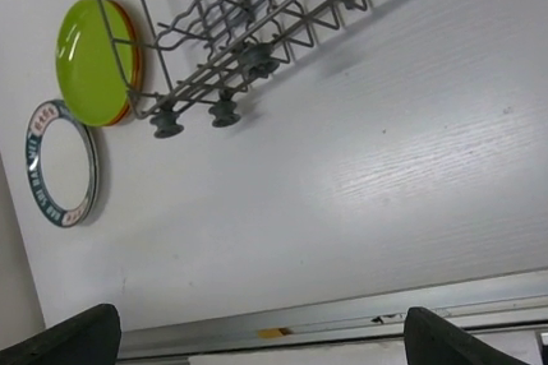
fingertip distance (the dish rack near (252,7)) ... 0.422 meters
